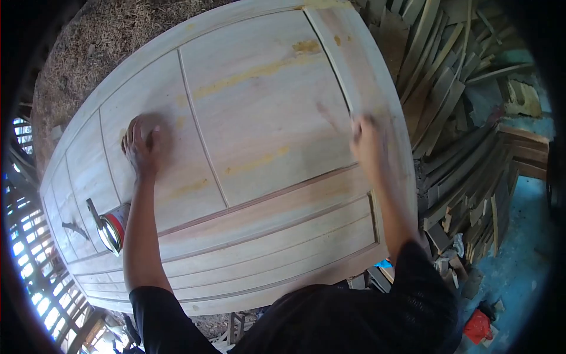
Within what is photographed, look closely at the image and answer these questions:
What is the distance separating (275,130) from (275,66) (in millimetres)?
155

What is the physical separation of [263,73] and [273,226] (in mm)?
360

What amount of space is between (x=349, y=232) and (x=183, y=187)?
1.442ft

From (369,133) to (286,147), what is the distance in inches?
7.17

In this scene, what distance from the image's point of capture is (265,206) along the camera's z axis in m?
0.415

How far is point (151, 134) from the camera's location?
12.87 inches

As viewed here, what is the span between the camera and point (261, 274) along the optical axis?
17.90 inches

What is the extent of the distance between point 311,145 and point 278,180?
0.109 metres

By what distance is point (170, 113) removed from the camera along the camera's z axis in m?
0.340

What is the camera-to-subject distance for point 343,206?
0.438 m

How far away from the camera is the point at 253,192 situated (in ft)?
1.337

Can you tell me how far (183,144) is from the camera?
1.186ft

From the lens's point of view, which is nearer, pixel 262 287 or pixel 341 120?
pixel 341 120

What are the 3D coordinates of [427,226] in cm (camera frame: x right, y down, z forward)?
(133.4, 41.0, 127.5)

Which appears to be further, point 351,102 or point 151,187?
point 351,102

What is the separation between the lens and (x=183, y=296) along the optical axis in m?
0.459

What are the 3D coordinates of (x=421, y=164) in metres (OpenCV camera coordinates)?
(1.388, -0.183, 1.469)

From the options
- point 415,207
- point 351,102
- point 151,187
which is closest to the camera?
point 151,187

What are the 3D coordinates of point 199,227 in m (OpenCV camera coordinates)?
(-0.213, 0.111, 0.401)

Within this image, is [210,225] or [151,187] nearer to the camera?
[151,187]

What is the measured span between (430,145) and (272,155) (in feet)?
5.826

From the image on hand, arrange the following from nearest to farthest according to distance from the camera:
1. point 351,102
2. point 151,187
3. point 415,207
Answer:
point 151,187 < point 351,102 < point 415,207

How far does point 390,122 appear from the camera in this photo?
0.403 m
